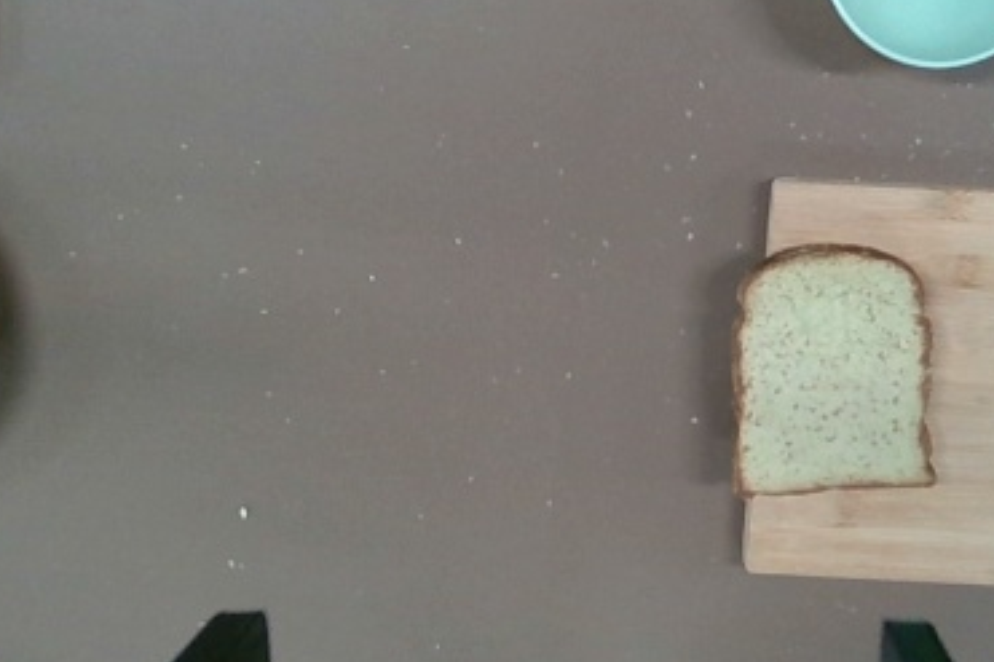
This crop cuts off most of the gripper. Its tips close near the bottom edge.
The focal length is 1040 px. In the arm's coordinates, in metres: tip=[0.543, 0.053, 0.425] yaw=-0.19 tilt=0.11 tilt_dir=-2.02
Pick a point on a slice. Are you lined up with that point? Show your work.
Slice: pixel (834, 331)
Going straight down, the gripper lands at: (646, 201)
Gap right in the picture ≈ 0.102 m
Gap up in the picture ≈ -0.067 m
Picture right, in the arm's axes = (cos(yaw), sin(yaw)) = (cos(-0.19), sin(-0.19)) = (0.982, -0.189)
Picture up, in the arm's axes = (-sin(yaw), cos(yaw)) = (0.189, 0.982)
Move = gap right × picture right + gap up × picture up = 0.102 × (0.982, -0.189) + (-0.067) × (0.189, 0.982) = (0.088, -0.085) m
Target = tip + move = (0.543, 0.053) + (0.088, -0.085) = (0.631, -0.032) m
Length of the move = √(0.088² + (-0.085)²) = 0.122 m
Lined up (within 0.02 m)? 0.122 ≥ 0.02, so no
